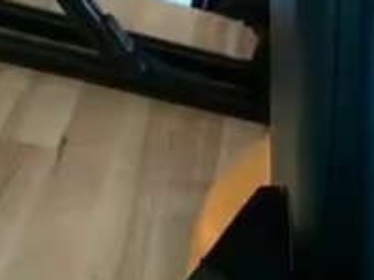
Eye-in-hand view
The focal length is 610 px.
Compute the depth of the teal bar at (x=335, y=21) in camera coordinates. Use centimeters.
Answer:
about 6 centimeters
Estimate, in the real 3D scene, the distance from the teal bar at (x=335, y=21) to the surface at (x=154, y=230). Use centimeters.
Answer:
about 40 centimeters
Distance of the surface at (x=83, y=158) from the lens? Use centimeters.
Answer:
about 50 centimeters
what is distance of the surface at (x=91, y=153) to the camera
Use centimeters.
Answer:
about 51 centimeters
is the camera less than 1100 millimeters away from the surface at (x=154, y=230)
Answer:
yes
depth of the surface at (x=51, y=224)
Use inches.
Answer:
about 17 inches
